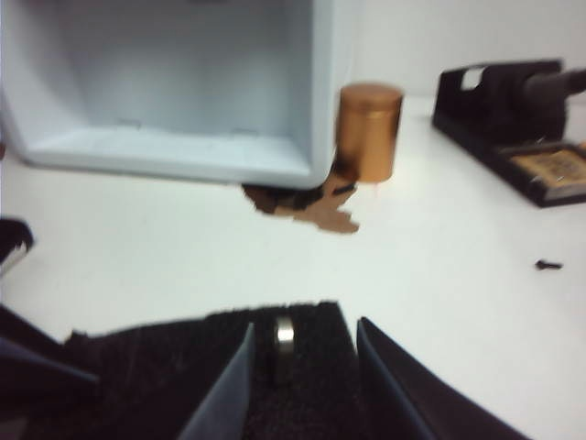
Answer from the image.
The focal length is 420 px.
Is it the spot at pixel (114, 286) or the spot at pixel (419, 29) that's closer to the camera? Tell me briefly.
Should be the spot at pixel (114, 286).

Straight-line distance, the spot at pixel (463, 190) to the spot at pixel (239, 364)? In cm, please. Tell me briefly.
Just about 26.2 cm.

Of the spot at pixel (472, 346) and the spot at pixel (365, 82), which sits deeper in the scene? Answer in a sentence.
The spot at pixel (365, 82) lies farther out.

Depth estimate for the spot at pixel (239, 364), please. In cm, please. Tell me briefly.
Depth: 8.6 cm.

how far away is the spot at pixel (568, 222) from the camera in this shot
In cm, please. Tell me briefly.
About 27.2 cm.

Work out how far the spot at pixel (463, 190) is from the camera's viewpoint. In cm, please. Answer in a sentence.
That's 30.6 cm.

